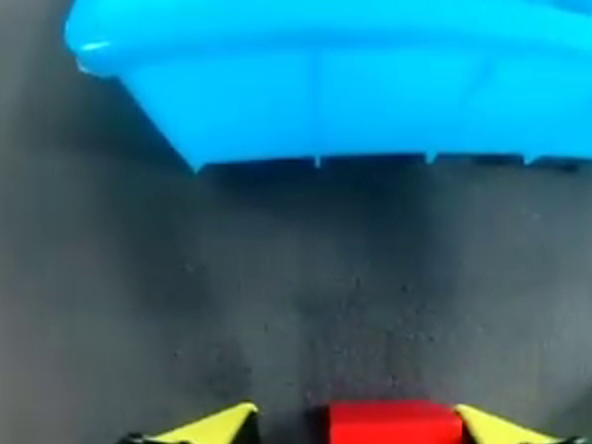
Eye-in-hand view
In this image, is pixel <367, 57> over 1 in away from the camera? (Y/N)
Y.
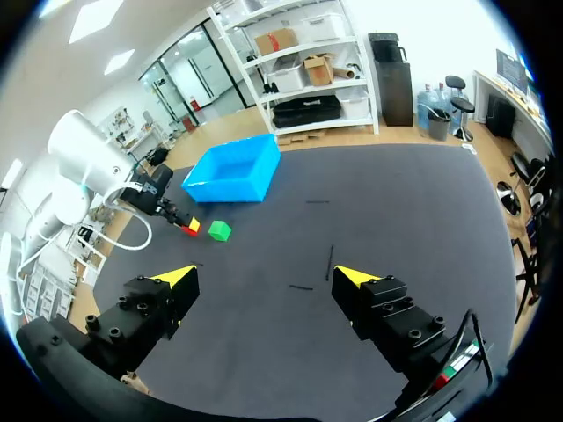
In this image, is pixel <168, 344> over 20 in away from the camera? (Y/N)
N.
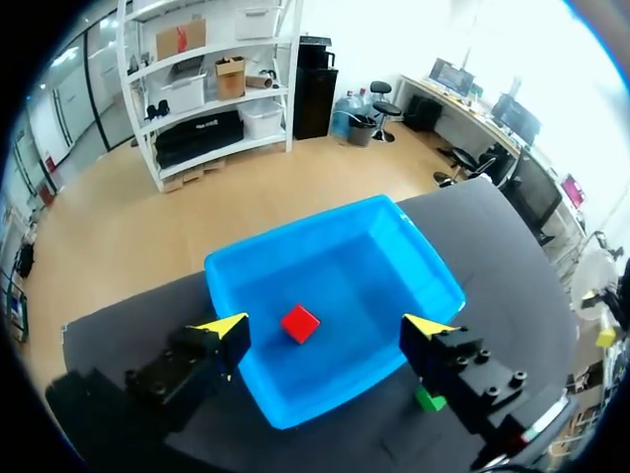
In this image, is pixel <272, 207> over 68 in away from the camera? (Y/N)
N.
